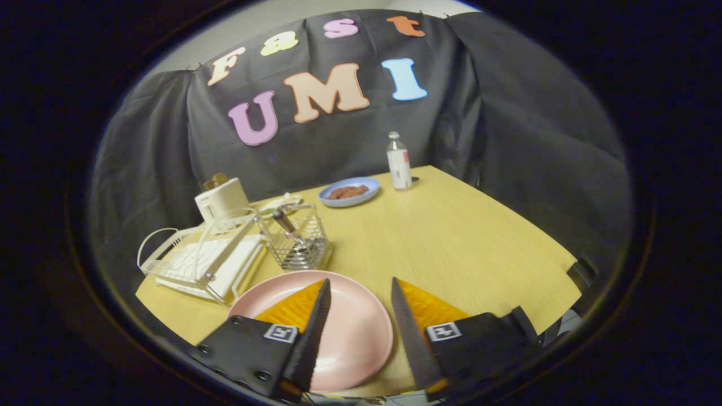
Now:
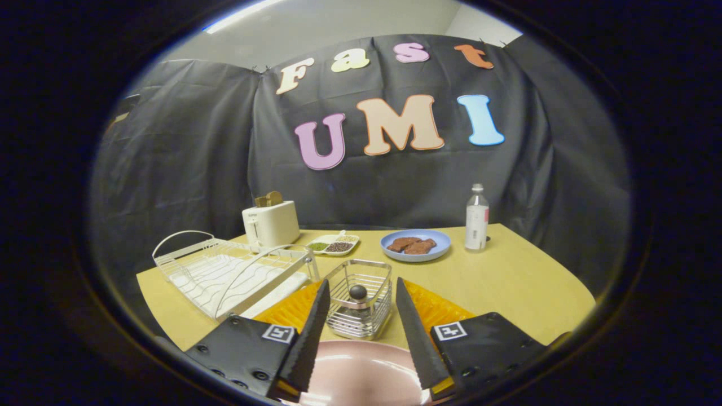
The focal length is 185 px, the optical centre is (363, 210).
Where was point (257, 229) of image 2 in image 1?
[211, 210]
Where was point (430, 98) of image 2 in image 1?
[354, 65]
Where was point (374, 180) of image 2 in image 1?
[307, 144]
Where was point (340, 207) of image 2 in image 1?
[281, 174]
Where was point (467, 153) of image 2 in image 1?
[392, 108]
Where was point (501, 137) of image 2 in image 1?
[424, 92]
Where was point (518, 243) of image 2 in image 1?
[446, 182]
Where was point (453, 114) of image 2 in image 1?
[377, 77]
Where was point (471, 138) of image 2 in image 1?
[395, 95]
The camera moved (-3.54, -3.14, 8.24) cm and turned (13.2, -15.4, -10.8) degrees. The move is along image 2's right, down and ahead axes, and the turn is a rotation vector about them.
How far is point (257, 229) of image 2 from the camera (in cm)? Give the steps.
Same point in image 1: (211, 210)
Lens distortion: too large to triangulate
Estimated depth ≈ 52.0 cm
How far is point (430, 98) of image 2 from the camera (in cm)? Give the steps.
Same point in image 1: (354, 65)
Lens distortion: too large to triangulate
Estimated depth ≈ 66.2 cm
